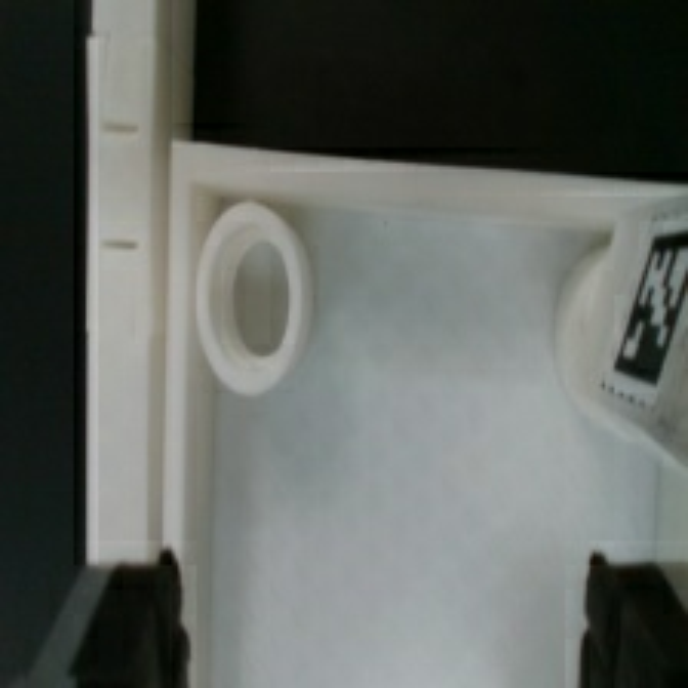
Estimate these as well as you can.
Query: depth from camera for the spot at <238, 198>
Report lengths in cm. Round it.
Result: approximately 16 cm
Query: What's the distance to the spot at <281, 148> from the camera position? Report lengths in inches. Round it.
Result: approximately 7 in
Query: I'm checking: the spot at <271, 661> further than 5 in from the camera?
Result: yes
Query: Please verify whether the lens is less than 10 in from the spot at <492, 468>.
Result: yes
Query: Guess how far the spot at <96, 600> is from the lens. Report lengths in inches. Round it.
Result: approximately 3 in
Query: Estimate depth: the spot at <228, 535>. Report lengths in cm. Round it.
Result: approximately 18 cm
